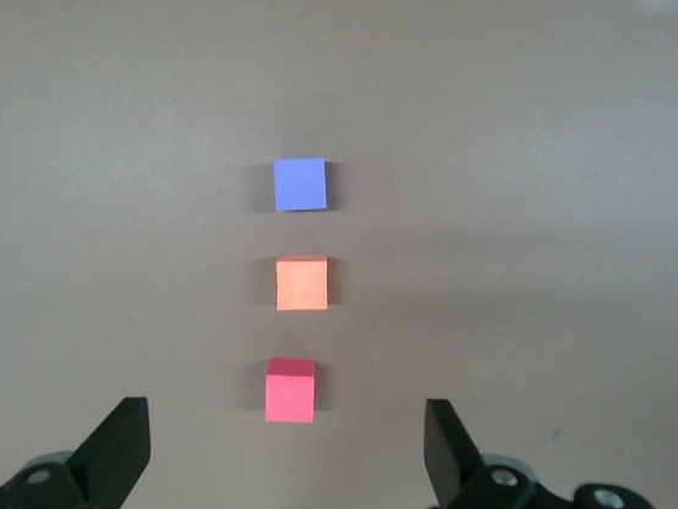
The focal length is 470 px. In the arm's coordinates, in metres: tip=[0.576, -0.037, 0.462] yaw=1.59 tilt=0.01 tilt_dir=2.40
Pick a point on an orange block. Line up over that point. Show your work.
Orange block: pixel (303, 274)
Going straight down, the gripper lands at: (305, 273)
Gap right in the image: about -0.003 m
Gap up in the image: about -0.001 m
Image right, in the arm's axes = (cos(yaw), sin(yaw)) = (cos(1.59), sin(1.59)) = (-0.019, 1.000)
Image up, in the arm's axes = (-sin(yaw), cos(yaw)) = (-1.000, -0.019)
Move = gap right * image right + gap up * image up = -0.003 * (-0.019, 1.000) + (-0.001) * (-1.000, -0.019) = (0.001, -0.003) m
Target = tip + move = (0.576, -0.037) + (0.001, -0.003) = (0.577, -0.040) m
Length of the move = sqrt(0.001^2 + (-0.003)^2) = 0.003 m
Lined up before moving (within 0.02 m)? 0.003 < 0.02, so yes
